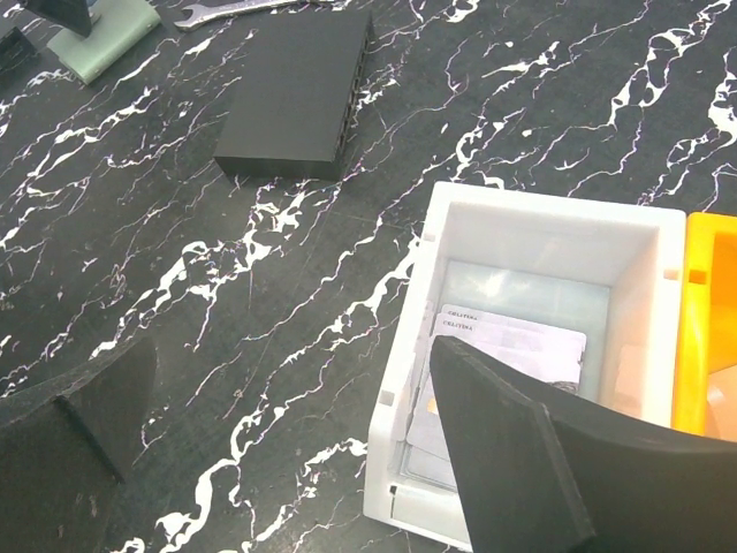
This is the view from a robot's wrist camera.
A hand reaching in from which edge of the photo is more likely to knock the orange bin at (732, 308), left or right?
right
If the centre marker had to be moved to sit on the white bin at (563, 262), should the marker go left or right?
right
